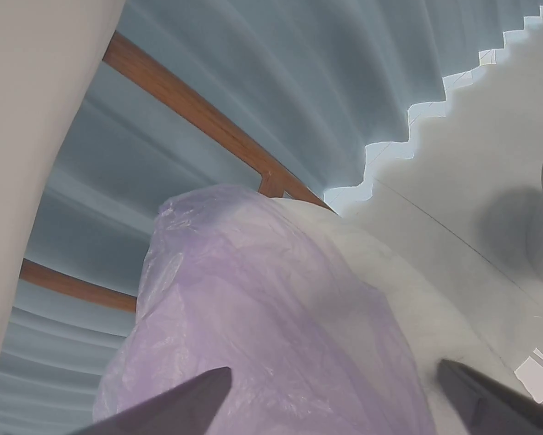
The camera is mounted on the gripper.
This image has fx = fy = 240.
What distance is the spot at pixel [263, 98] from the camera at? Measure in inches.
17.5 in.
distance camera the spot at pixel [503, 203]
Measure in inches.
It's 14.5 in away.
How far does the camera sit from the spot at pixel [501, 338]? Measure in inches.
It's 10.7 in away.
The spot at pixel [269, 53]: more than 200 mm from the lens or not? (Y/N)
Y
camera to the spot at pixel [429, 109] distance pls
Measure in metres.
Its depth is about 0.622 m.
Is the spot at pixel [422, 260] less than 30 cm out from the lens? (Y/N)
N
